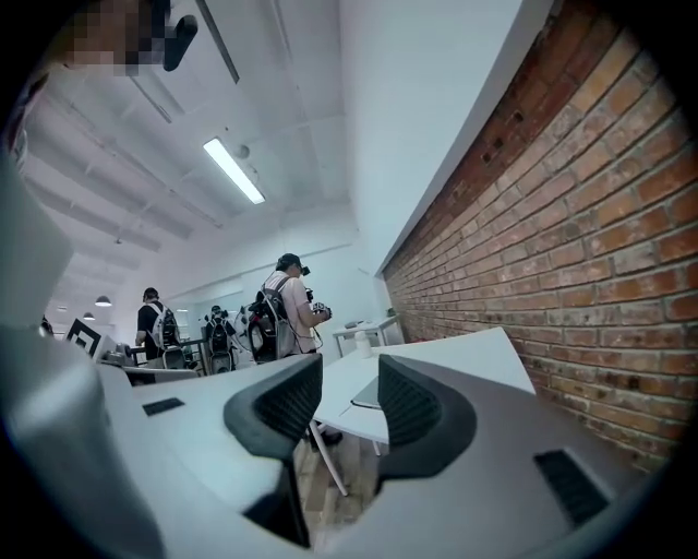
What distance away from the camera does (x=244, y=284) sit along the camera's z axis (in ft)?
9.65

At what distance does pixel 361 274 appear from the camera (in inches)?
112.17

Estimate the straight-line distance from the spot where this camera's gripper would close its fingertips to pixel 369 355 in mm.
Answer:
770

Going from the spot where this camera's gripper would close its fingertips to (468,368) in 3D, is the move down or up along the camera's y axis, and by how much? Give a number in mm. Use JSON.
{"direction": "down", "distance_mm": 209}

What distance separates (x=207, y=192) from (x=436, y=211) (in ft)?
11.18

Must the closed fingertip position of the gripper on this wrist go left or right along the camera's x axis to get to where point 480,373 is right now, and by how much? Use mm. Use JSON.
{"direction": "right", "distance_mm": 346}

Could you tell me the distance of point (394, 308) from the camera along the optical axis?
2454 millimetres

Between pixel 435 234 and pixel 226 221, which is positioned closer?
pixel 435 234

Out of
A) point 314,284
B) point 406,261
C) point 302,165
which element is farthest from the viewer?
point 314,284

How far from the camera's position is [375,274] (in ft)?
8.43

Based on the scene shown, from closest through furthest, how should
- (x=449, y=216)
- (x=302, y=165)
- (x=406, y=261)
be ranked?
(x=449, y=216) < (x=406, y=261) < (x=302, y=165)

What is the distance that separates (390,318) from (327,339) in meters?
1.23

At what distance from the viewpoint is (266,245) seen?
3047 millimetres

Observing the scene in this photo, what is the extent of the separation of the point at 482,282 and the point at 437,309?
531 millimetres

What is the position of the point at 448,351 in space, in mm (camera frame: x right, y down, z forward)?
(378, 283, 539)

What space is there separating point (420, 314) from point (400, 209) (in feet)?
3.26

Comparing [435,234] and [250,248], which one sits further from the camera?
[250,248]

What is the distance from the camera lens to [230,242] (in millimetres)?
3079

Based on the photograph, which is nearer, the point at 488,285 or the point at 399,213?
the point at 488,285

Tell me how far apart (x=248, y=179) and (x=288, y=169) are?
686mm

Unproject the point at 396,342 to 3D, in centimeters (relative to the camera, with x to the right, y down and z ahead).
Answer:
(71.6, 99.7, 235.2)

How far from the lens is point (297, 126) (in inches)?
56.76

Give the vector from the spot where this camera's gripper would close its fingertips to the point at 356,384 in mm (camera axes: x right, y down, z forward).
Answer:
(31, 325, 408)

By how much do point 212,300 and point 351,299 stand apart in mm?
3092

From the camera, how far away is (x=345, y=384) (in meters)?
0.53

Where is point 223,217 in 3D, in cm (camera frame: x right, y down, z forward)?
(-268.0, -124.8, 289.6)

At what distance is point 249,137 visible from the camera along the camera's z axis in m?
1.38
